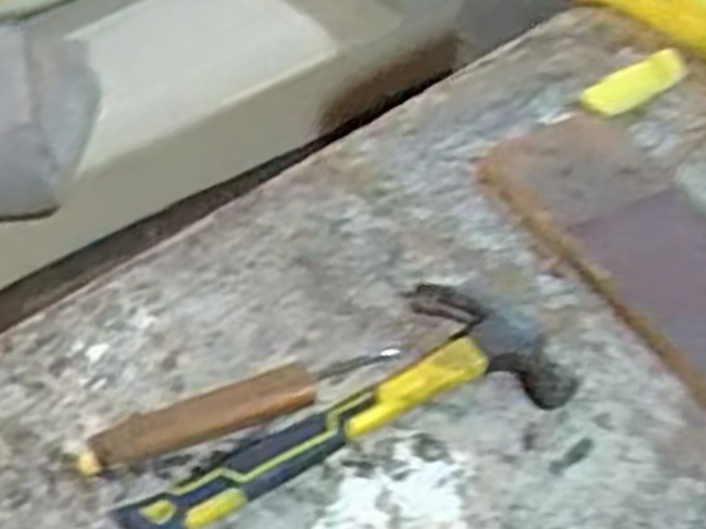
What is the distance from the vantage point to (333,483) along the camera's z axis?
630 mm

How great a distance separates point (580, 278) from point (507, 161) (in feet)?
0.40

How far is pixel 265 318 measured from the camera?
2.364 ft

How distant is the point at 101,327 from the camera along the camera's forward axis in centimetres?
70.4

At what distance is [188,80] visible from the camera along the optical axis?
1.94 meters

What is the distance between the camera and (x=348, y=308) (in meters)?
0.73

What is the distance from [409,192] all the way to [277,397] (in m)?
0.22

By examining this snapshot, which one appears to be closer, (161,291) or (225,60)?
(161,291)

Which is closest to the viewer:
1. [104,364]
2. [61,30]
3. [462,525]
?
[462,525]

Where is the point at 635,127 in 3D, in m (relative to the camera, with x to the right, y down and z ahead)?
(0.221, -0.107, 0.849)

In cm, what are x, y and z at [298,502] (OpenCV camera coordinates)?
(-3.2, 13.8, 62.0)

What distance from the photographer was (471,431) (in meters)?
0.66

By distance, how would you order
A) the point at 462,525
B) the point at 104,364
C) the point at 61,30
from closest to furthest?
1. the point at 462,525
2. the point at 104,364
3. the point at 61,30

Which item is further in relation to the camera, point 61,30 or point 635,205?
point 61,30

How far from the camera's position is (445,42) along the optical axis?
78.64 inches

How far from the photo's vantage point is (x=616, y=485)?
0.64 meters

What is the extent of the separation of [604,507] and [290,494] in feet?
0.60

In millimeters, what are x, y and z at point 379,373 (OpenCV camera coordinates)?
(17, 69, 677)

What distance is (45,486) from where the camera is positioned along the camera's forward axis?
0.62 metres

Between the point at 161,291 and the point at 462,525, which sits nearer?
the point at 462,525

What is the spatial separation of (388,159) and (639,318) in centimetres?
23.0

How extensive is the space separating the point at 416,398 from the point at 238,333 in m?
0.13

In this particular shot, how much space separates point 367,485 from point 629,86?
429mm
